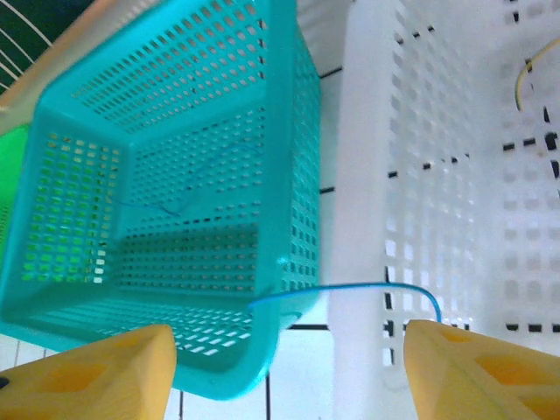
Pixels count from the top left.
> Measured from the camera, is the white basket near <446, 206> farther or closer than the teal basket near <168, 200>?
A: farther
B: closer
B
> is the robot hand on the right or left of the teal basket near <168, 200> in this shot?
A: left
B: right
B
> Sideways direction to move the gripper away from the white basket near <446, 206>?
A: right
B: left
B
